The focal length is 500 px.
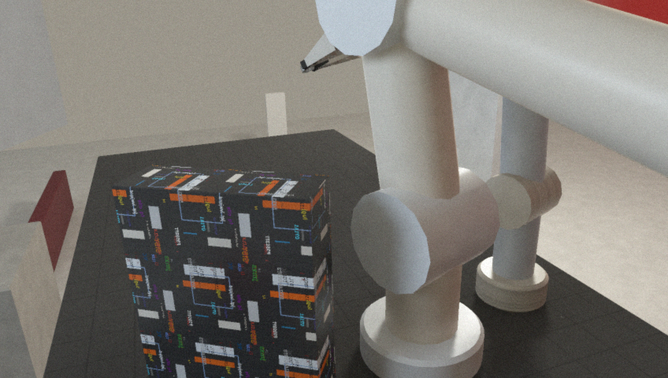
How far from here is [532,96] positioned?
30.6 cm

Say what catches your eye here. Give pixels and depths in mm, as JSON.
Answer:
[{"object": "box", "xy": [230, 272], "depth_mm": 401}]

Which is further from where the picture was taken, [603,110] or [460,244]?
[460,244]

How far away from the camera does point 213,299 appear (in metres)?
0.415

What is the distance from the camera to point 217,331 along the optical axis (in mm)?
426

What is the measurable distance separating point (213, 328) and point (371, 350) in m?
0.150

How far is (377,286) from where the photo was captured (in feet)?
2.074

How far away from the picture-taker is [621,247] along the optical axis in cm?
227.3

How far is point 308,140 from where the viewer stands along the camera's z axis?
4.280ft

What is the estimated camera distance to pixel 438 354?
455mm

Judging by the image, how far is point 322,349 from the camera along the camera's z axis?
1.396 feet

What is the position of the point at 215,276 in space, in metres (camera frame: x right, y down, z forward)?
(-0.096, 0.071, 0.406)

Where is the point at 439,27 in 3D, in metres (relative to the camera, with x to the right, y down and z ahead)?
(0.073, -0.112, 0.346)

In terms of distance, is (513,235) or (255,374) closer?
(255,374)

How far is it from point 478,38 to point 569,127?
0.262 ft

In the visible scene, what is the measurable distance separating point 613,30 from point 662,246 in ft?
7.977

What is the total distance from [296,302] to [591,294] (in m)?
0.399
